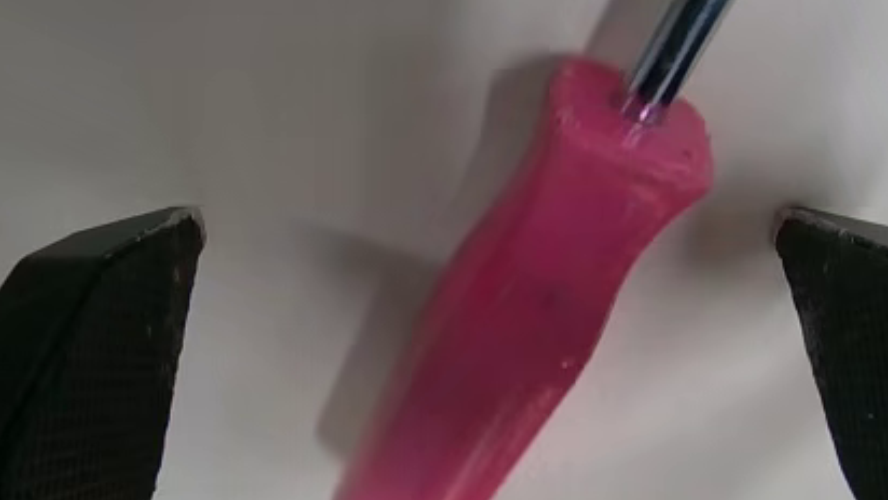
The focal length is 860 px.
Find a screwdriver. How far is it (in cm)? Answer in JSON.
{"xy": [619, 160], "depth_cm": 8.5}
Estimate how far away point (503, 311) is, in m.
0.10
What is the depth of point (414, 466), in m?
0.11
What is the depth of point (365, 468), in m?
0.12
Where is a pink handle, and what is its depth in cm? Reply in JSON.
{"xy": [514, 317], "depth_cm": 9.7}
